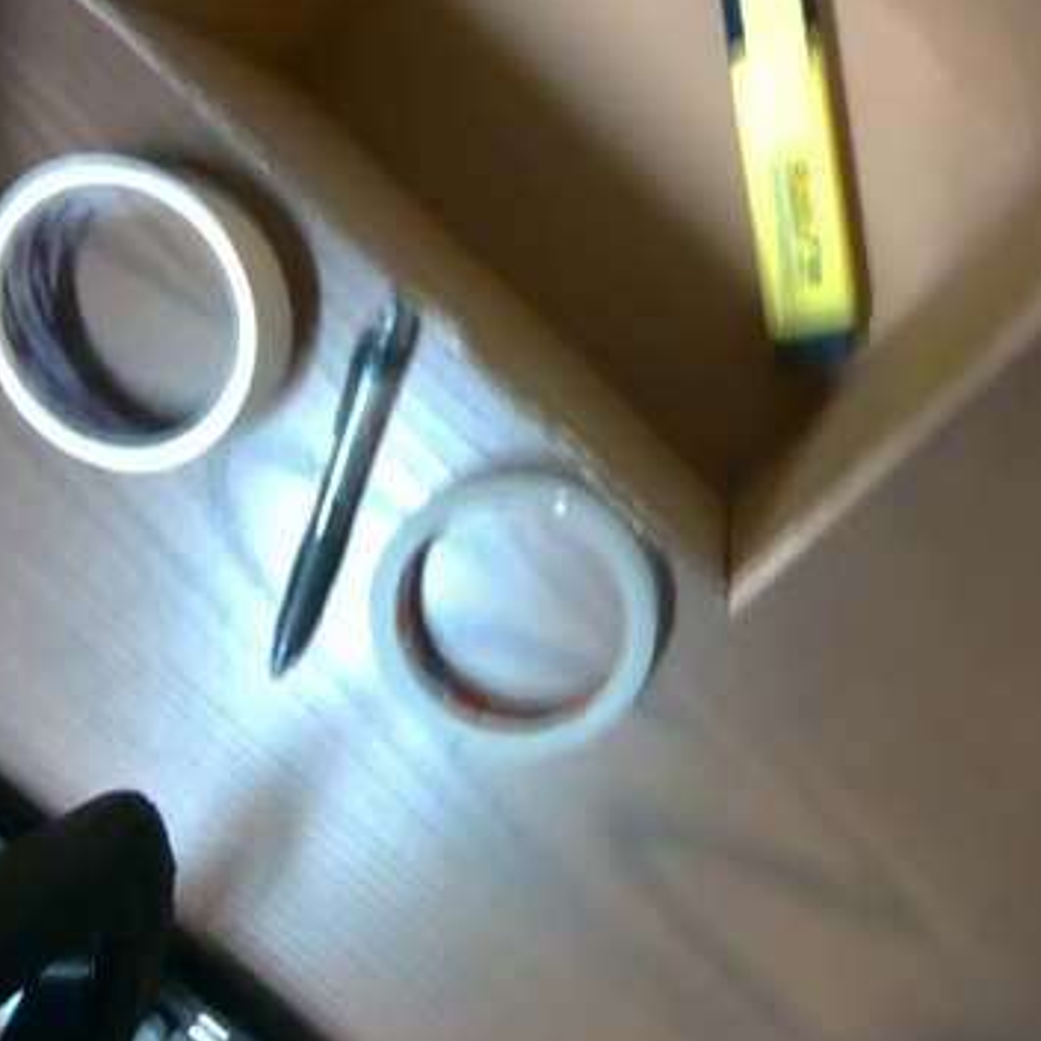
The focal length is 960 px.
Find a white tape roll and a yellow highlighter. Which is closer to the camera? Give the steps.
White tape roll: at (116, 439), depth ≈ 30.3 cm
Yellow highlighter: at (782, 69), depth ≈ 24.8 cm
Depths: 24.8 < 30.3
Closer to the camera: yellow highlighter
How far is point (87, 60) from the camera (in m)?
0.289
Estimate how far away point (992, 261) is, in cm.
23.9
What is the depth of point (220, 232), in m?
0.273
